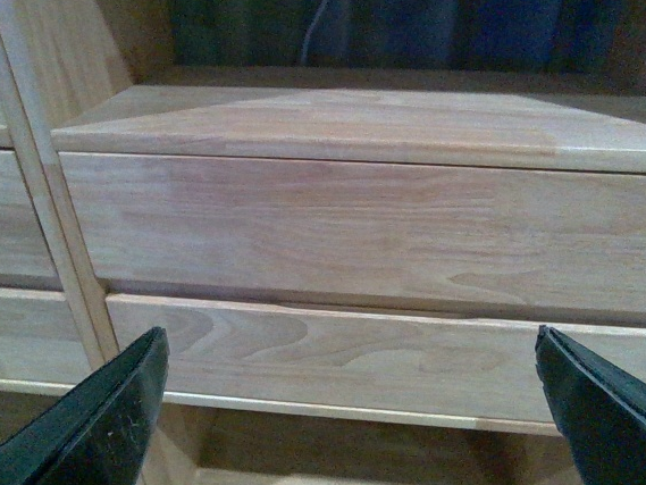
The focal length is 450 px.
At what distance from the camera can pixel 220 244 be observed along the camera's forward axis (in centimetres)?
39.8

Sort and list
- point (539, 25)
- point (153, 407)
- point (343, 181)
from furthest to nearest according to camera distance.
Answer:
point (539, 25)
point (343, 181)
point (153, 407)

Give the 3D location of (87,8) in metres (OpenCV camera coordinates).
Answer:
(-0.212, -0.211, 0.399)

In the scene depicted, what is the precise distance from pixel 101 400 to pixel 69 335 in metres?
0.476

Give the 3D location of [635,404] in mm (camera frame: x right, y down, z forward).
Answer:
(52, 27, 75)

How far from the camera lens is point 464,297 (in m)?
0.409

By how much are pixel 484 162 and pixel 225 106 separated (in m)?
0.236

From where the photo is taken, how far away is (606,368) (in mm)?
85

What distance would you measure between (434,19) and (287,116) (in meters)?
0.392

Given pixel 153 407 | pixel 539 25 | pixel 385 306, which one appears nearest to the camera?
pixel 153 407

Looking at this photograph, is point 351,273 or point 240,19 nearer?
point 351,273

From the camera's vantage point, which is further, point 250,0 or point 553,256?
point 250,0

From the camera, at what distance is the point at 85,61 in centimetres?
39.9

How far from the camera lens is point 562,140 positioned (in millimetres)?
346

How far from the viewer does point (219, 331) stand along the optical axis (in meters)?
0.456

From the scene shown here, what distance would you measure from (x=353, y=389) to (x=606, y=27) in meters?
0.563

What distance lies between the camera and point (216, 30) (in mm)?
679

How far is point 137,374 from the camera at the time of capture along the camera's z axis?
0.272 feet

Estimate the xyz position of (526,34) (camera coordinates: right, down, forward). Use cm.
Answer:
(29.7, -30.4, 66.2)

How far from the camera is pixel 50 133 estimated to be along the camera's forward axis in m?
0.354

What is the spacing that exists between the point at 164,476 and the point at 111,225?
17.43 inches

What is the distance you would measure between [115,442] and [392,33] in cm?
70.1

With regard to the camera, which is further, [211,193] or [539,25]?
[539,25]
